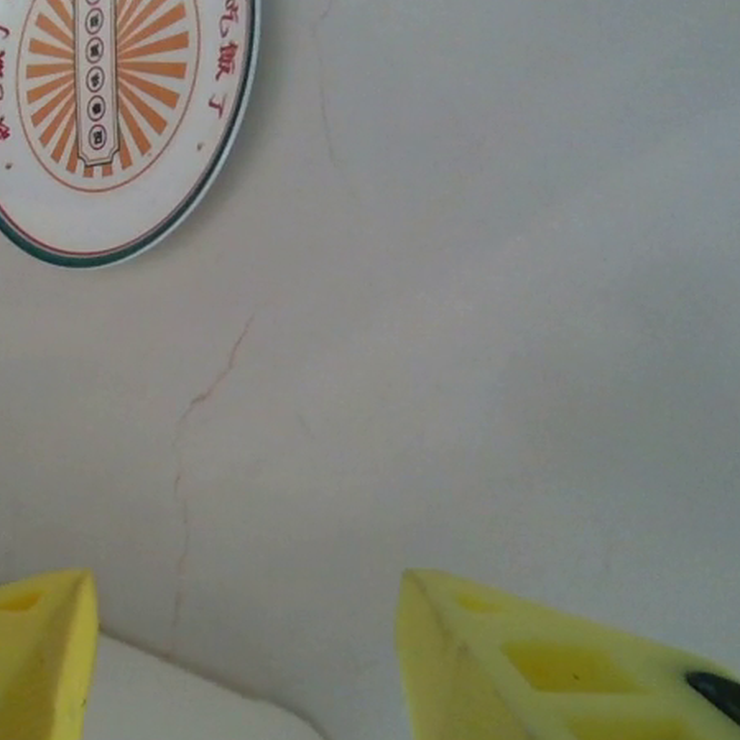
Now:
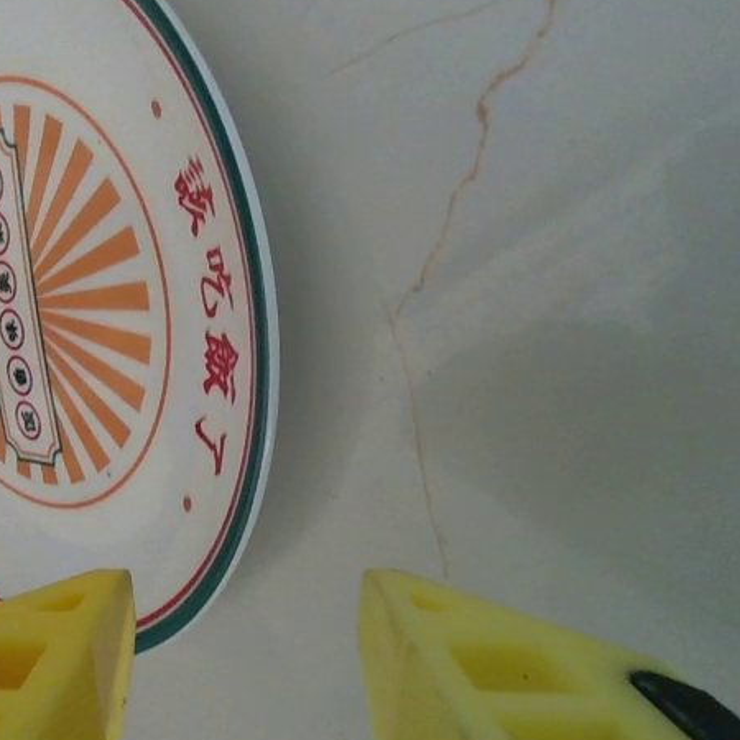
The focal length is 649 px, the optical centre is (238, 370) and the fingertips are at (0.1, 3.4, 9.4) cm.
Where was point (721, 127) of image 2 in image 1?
out of view
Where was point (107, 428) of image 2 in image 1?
[152, 124]
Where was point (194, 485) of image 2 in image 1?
[205, 133]
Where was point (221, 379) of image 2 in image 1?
[227, 66]
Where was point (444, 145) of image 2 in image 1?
out of view
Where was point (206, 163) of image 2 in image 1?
out of view
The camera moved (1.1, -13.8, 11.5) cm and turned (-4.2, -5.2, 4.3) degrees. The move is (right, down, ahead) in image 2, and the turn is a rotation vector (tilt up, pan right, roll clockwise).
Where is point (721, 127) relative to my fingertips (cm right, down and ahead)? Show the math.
Match in image 1: out of view, so can't triangulate
Depth ≈ 8.0 cm
Right of the camera = (x - centre x) · depth / focal length = (721 - 238) · 8.0 / 649 = 6.0 cm
Down from the camera = (y - centre y) · depth / focal length = (127 - 370) · 8.0 / 649 = -3.0 cm
From the fingertips = (right, down, depth) - fingertips = (6.0, -3.0, 8.0) - (0.1, 3.4, 9.4) = (5.9, -6.4, -1.4) cm
Between the fingers? no
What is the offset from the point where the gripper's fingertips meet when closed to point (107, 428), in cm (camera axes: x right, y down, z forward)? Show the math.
Match in image 1: (152, 124)
Lens distortion: small
With the camera's turn undone = (152, 124) rotated by (4.2, 5.2, -4.3) degrees = (189, 76)
Disparity in y = 76 - 428 = -352 px
Pixels from centre = 76 - 370 = -294 px
Depth = (focal length · move down - pixels from centre · move ahead) / disparity = (649 · (-13.8) - (-294) · 11.5) / (-352) = (-8956.2 - (-3381)) / (-352) = -5575.2 / (-352) = 15.8 cm
Right of the camera = (x - centre x) · depth / focal length = (107 - 238) · 15.8 / 649 = -3.2 cm
Down from the camera = (y - centre y) · depth / focal length = (428 - 370) · 15.8 / 649 = 1.4 cm
From the fingertips = (right, down, depth) - fingertips = (-3.2, 1.4, 15.8) - (0.1, 3.4, 9.4) = (-3.3, -2.0, 6.4) cm
Between the fingers? no
